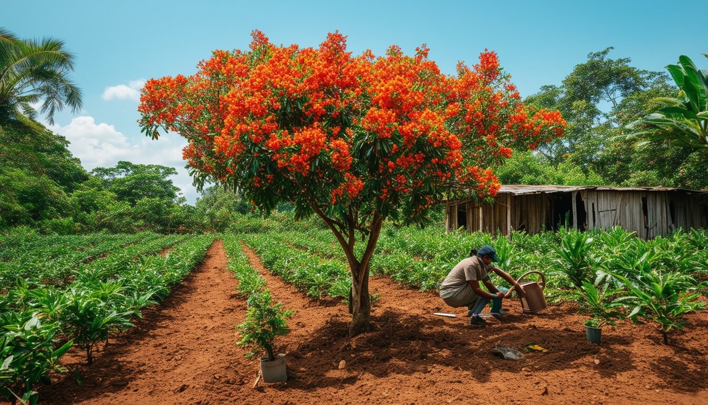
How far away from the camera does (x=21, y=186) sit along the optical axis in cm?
2520

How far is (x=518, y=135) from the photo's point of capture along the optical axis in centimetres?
582

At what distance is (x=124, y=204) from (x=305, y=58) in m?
40.2

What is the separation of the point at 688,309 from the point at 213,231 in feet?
131

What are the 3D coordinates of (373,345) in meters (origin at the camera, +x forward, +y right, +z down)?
(5.00, 0.26, 1.87)

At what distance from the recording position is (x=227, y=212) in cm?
3997

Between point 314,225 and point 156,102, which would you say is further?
point 314,225

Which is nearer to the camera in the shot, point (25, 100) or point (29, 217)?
point (25, 100)

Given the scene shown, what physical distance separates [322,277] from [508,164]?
744 inches

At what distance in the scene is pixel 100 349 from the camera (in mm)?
5336

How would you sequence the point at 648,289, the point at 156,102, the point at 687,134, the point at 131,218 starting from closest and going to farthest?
1. the point at 648,289
2. the point at 156,102
3. the point at 687,134
4. the point at 131,218

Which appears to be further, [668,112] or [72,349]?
[668,112]

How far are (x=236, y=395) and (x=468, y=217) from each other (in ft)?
52.4

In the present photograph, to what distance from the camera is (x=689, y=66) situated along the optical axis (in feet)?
33.7

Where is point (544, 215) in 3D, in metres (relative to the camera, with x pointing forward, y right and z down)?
(15.84, 7.92, 0.54)

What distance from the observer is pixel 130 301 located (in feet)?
20.1

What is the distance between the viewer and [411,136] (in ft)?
13.8

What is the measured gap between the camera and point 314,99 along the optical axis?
454cm

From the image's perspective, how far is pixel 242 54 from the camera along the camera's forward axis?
6.00 m

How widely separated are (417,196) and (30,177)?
30152 mm

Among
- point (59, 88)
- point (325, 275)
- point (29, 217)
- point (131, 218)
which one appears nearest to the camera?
point (325, 275)

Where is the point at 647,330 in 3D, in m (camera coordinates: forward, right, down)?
(4.58, 3.52, 1.54)

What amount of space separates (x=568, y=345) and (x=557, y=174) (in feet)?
71.4
